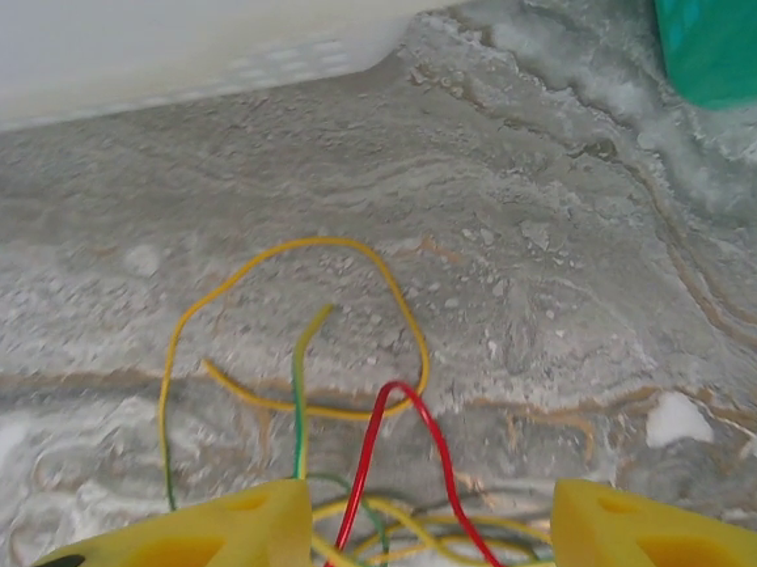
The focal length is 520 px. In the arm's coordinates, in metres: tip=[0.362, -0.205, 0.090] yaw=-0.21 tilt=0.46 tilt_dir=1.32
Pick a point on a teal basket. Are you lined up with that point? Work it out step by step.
Teal basket: at (732, 51)
Where the gripper would land: (425, 428)
Gap right in the picture ≈ 0.073 m
Gap up in the picture ≈ 0.097 m
Picture right, in the arm's axes = (cos(yaw), sin(yaw)) = (cos(-0.21), sin(-0.21)) = (0.978, -0.208)
Picture up, in the arm's axes = (-sin(yaw), cos(yaw)) = (0.208, 0.978)
Move = gap right × picture right + gap up × picture up = 0.073 × (0.978, -0.208) + 0.097 × (0.208, 0.978) = (0.092, 0.080) m
New position = tip + move = (0.362, -0.205) + (0.092, 0.080) = (0.454, -0.125) m
Length of the move = √(0.092² + 0.080²) = 0.122 m
Lined up (within 0.02 m)? 0.122 ≥ 0.02, so no
